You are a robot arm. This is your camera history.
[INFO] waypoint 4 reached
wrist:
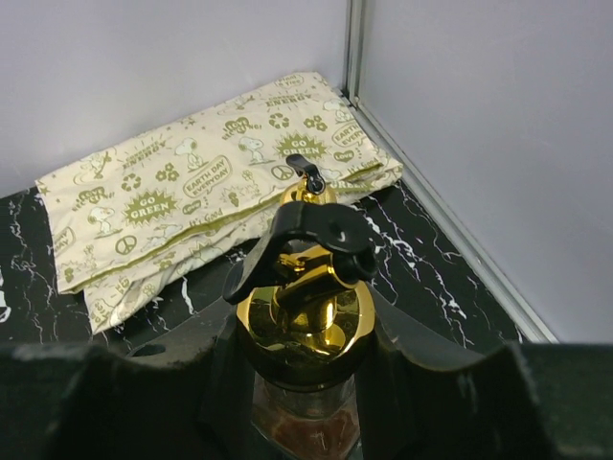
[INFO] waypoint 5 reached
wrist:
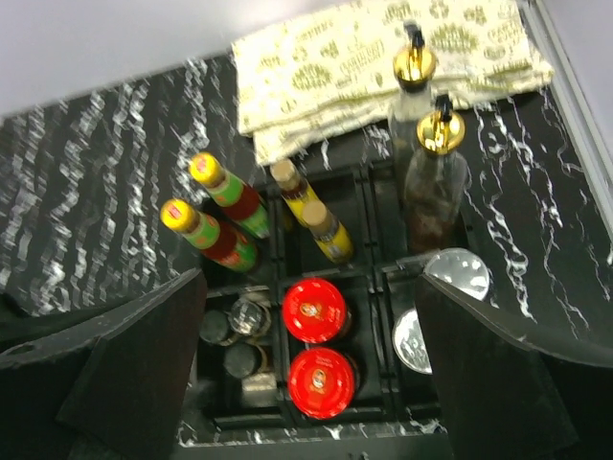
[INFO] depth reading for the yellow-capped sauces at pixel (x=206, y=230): 442 millimetres
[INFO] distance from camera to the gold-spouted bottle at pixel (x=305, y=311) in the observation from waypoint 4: 103 millimetres
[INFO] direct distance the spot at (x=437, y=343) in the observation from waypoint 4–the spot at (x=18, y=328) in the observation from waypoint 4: 560 millimetres
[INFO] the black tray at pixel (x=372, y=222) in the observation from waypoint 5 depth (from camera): 471 millimetres
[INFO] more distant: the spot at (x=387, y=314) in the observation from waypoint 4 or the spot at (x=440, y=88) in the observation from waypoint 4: the spot at (x=440, y=88) in the observation from waypoint 4
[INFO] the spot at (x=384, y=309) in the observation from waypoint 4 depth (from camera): 102 millimetres
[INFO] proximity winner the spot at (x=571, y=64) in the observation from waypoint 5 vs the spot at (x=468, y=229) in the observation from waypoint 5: the spot at (x=468, y=229) in the observation from waypoint 5
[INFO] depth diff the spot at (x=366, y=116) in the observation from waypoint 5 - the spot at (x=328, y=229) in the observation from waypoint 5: 173 millimetres
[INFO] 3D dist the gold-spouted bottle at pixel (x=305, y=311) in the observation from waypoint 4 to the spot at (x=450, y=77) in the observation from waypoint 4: 472 millimetres
